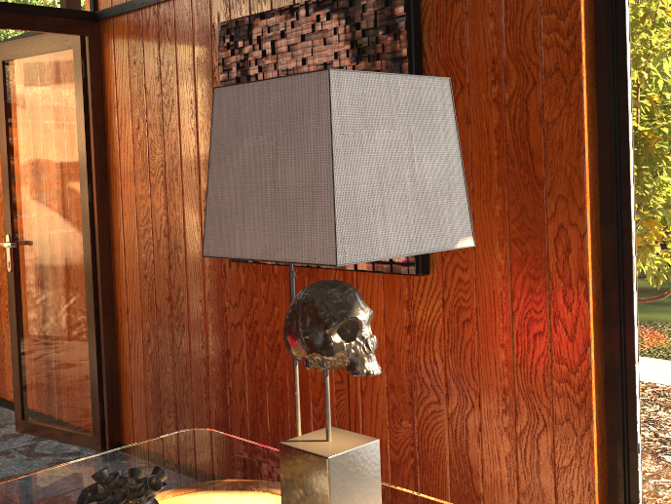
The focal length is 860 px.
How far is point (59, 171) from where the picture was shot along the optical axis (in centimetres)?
398

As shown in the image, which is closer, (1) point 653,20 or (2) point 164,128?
(1) point 653,20

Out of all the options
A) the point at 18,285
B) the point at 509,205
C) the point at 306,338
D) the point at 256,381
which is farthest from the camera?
the point at 18,285

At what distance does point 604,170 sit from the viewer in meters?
2.20

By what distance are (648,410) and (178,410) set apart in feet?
6.63

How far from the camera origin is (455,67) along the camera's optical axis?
7.95 ft

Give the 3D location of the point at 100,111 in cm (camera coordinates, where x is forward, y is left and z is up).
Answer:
(381, 104, 62)

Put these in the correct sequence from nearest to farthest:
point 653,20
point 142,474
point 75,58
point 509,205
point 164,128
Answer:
point 142,474
point 653,20
point 509,205
point 164,128
point 75,58

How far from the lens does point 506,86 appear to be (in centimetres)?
231

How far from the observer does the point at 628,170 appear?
2.16m

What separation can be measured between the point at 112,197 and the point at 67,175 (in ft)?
0.93

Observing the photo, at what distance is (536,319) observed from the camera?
2.32 meters

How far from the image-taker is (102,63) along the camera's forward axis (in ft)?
12.5

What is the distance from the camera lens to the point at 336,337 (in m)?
1.38

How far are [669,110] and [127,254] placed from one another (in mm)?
2455

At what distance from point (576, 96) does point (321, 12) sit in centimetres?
91

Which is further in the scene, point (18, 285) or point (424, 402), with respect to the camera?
point (18, 285)

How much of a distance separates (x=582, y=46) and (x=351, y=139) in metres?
1.15

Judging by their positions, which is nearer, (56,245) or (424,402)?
(424,402)

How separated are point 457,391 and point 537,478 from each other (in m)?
0.33

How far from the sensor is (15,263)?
4.25 m

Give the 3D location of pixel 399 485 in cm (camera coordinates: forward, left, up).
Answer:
(274, -20, -73)

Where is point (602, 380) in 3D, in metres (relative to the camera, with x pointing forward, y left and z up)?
(2.25, -0.69, -0.33)
